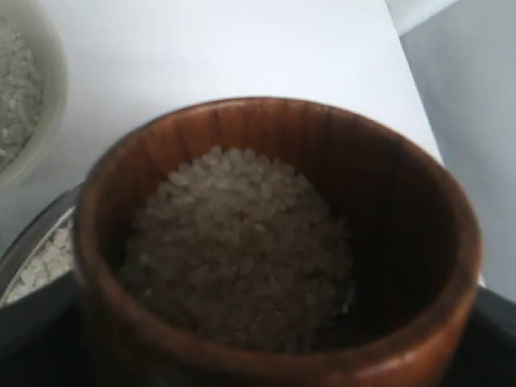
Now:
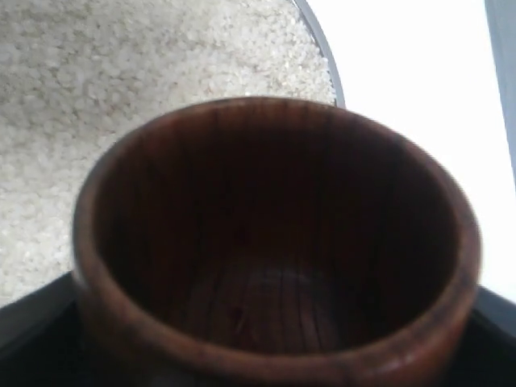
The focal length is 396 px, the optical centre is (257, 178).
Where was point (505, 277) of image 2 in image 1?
out of view
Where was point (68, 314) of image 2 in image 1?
on the gripper
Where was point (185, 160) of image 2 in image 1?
moved
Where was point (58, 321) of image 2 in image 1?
on the gripper
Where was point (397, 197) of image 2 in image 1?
on the gripper
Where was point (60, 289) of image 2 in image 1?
on the gripper
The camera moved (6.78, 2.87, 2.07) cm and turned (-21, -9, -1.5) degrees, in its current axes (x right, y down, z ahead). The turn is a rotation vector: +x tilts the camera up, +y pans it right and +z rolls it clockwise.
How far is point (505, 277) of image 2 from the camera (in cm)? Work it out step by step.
Same point in image 1: out of view, so can't triangulate
Depth by eye ~ 37.1 cm
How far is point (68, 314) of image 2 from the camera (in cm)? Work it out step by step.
Same point in image 1: it moves with the camera, so can't triangulate
Depth by eye ~ 7.8 cm
